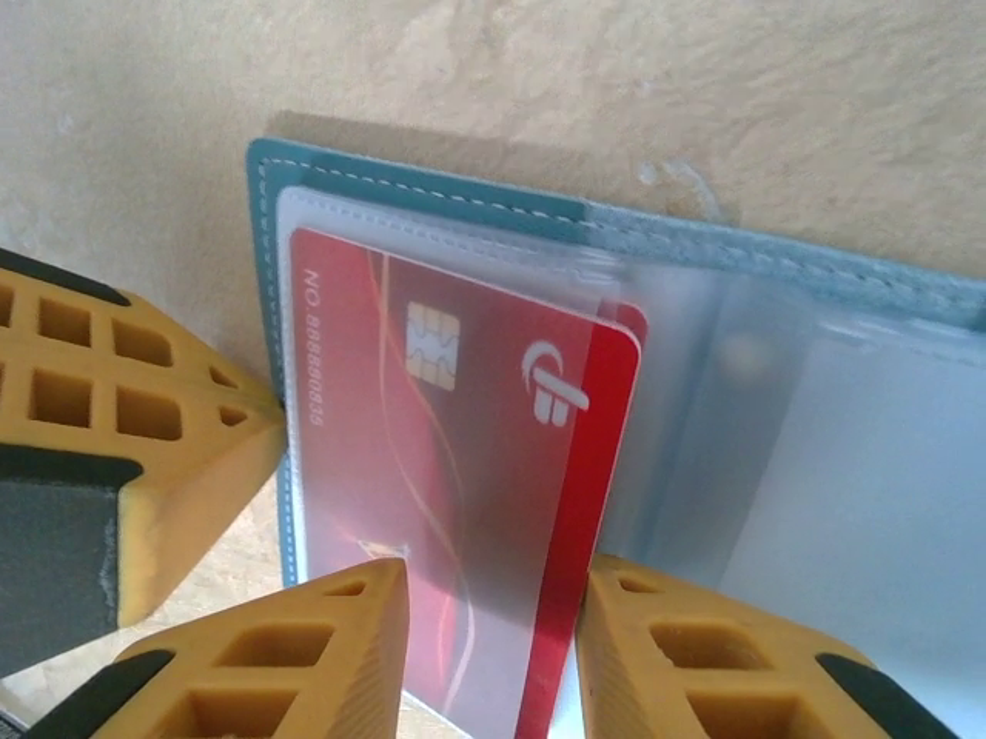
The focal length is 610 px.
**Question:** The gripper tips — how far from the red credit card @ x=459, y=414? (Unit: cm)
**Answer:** 2.9

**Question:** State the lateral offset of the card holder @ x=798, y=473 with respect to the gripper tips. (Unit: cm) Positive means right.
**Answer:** 4.1

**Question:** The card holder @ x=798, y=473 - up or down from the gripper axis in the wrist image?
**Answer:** up

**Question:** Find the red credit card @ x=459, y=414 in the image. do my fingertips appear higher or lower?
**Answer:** lower

